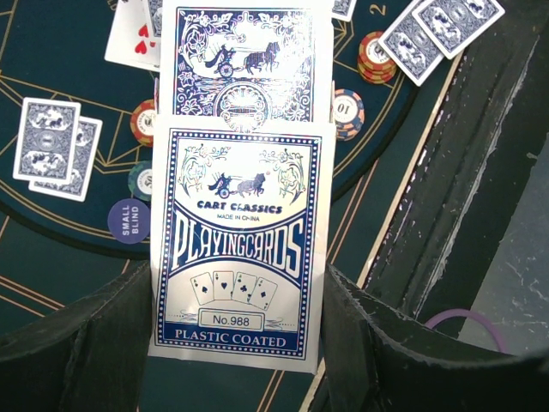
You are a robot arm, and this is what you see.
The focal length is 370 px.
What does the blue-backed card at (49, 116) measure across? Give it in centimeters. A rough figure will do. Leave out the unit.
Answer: 6
